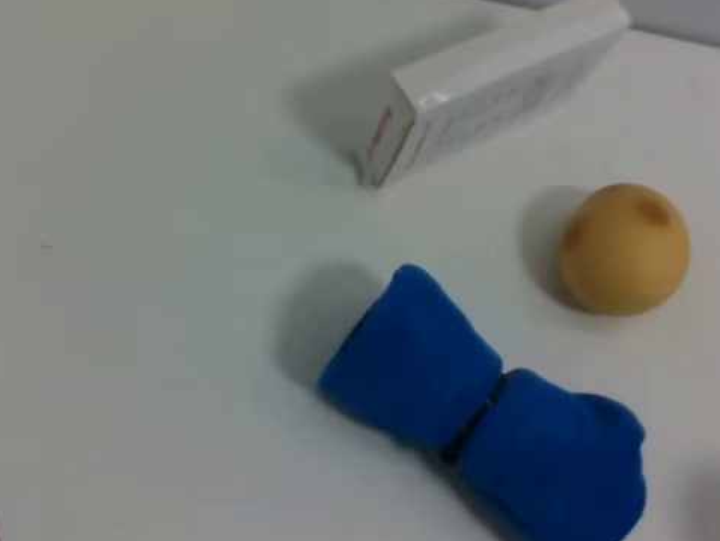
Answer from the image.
Prompt: What distance is the tan egg from the camera at, in cm? It may not be in the frame, in which case answer absent.
Response: 45.0

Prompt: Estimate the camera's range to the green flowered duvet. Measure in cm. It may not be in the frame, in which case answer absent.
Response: absent

Prompt: Which would the camera see as farther away: the surface at <567, 98> or the white box at <496, 83>? It may not be in the frame, in which case answer absent.
Response: surface at <567, 98>

Prompt: I'd like the distance from the camera to the surface at <562, 134>. Measure in cm.
Response: 54.2

Prompt: For this image, is the camera closer to the surface at <533, 287> or not, when compared with the surface at <103, 455>?
Response: No

